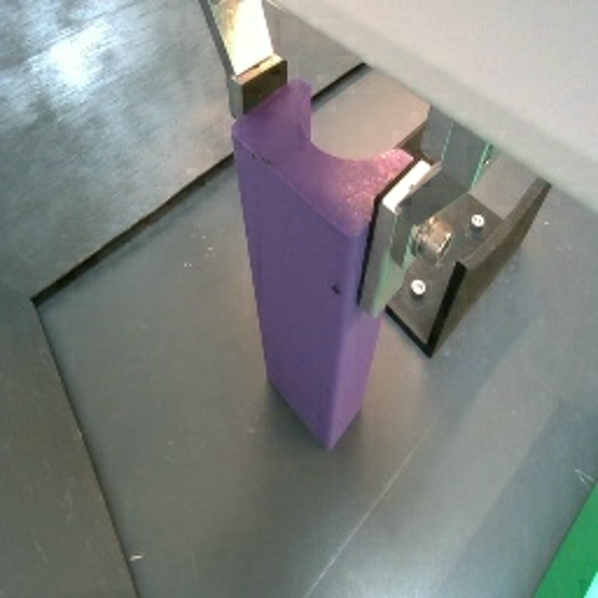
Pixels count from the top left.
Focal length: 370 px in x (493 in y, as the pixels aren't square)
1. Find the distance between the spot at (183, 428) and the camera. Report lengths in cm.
Maybe 24.1 centimetres.
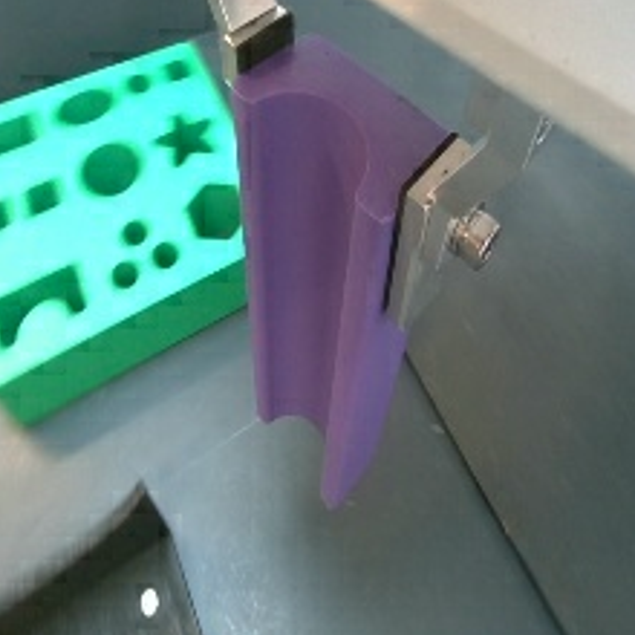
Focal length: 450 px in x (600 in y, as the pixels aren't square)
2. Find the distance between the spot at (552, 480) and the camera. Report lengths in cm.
Maybe 30.2 centimetres.
